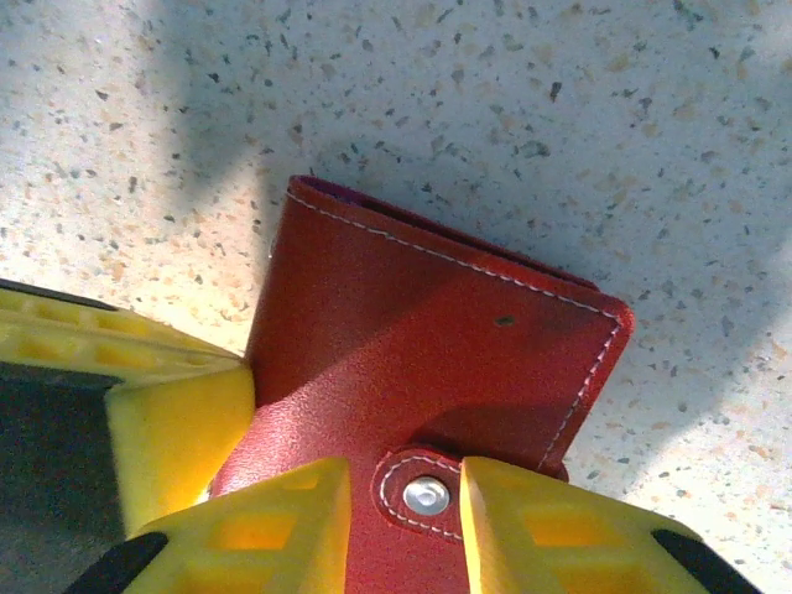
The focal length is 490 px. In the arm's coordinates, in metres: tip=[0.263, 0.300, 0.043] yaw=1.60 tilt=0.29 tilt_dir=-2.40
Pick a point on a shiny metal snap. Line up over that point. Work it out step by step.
Shiny metal snap: pixel (425, 495)
Spot straight below the gripper: (412, 458)
Offset right in the image ≈ 0.003 m
Offset up in the image ≈ -0.008 m
Image right, in the arm's axes = (cos(yaw), sin(yaw)) = (cos(1.60), sin(1.60)) = (-0.029, 1.000)
Image up, in the arm's axes = (-sin(yaw), cos(yaw)) = (-1.000, -0.029)
Move = offset right × image right + offset up × image up = 0.003 × (-0.029, 1.000) + (-0.008) × (-1.000, -0.029) = (0.008, 0.003) m
New position = tip + move = (0.263, 0.300) + (0.008, 0.003) = (0.271, 0.303) m
Length of the move = √(0.008² + 0.003²) = 0.009 m
Lined up already (within 0.02 m)? 0.009 < 0.02, so yes
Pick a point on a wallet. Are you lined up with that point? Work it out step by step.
Wallet: pixel (413, 347)
Spot straight below the gripper: (412, 458)
Offset right in the image ≈ 0.000 m
Offset up in the image ≈ 0.024 m
Image right, in the arm's axes = (cos(yaw), sin(yaw)) = (cos(1.60), sin(1.60)) = (-0.029, 1.000)
Image up, in the arm's axes = (-sin(yaw), cos(yaw)) = (-1.000, -0.029)
Move = offset right × image right + offset up × image up = 0.000 × (-0.029, 1.000) + 0.024 × (-1.000, -0.029) = (-0.024, -0.001) m
New position = tip + move = (0.263, 0.300) + (-0.024, -0.001) = (0.239, 0.299) m
Length of the move = √((-0.024)² + (-0.001)²) = 0.024 m
Lined up (within 0.02 m)? 0.024 ≥ 0.02, so no
